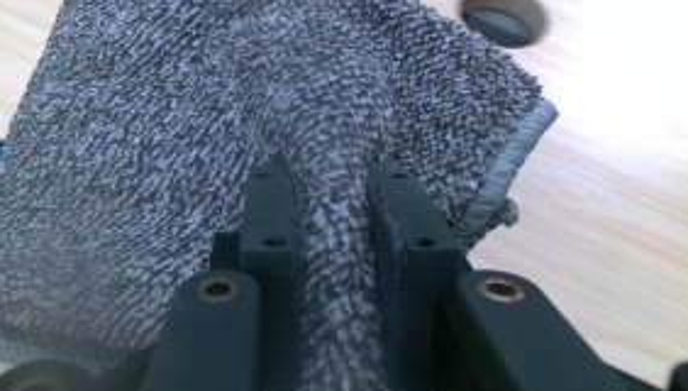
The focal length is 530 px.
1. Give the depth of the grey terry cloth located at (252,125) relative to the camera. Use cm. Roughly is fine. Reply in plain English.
Depth: 11cm.
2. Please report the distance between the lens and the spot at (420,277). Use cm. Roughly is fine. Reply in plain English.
That's 8cm.
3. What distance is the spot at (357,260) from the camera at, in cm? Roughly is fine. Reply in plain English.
9cm, roughly.
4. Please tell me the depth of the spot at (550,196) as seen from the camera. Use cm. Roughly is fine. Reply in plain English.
The camera is 25cm from the spot at (550,196).
